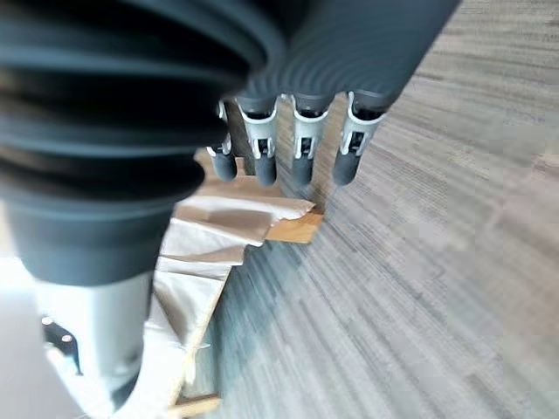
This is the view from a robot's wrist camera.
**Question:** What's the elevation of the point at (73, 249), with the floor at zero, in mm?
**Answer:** 636 millimeters

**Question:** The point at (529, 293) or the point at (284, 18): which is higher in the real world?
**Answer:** the point at (284, 18)

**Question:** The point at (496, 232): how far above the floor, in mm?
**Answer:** 0 millimeters

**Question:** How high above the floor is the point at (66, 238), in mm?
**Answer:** 638 millimeters

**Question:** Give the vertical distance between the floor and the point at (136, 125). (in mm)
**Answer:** 629 millimeters

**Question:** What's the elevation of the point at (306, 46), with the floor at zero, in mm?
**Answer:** 593 millimeters

